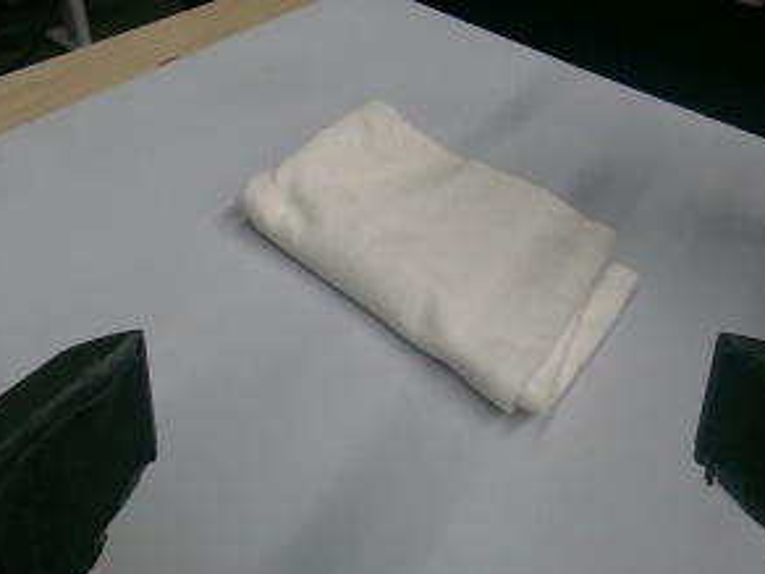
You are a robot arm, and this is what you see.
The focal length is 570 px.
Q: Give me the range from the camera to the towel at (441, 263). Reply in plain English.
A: Seen from the camera, the towel at (441, 263) lies at a depth of 0.303 metres.
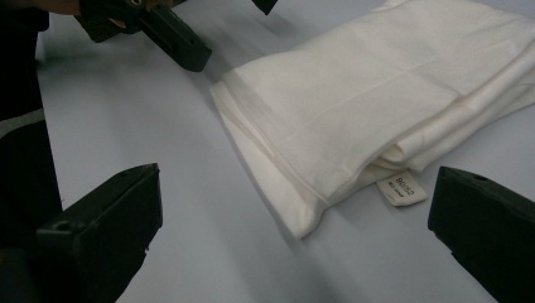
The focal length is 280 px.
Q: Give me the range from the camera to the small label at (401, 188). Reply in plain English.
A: Seen from the camera, the small label at (401, 188) lies at a depth of 0.163 metres.
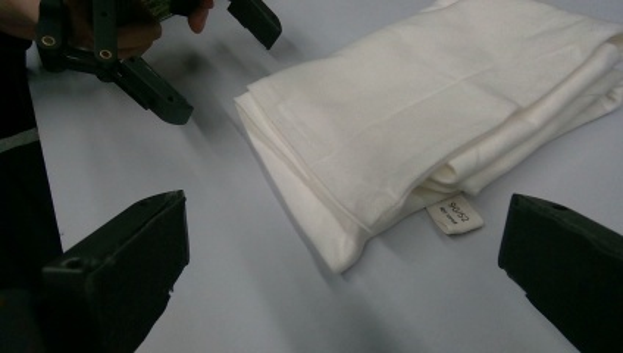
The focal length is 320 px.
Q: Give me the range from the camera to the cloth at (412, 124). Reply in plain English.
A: Seen from the camera, the cloth at (412, 124) lies at a depth of 0.172 metres.
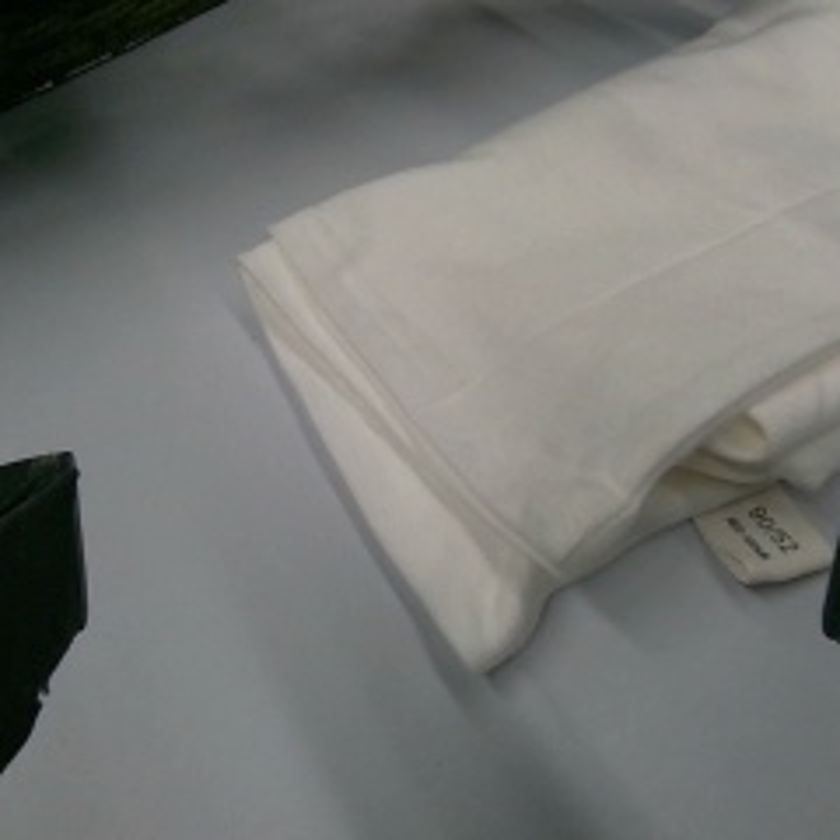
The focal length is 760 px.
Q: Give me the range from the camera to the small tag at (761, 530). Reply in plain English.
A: Seen from the camera, the small tag at (761, 530) lies at a depth of 0.164 metres.
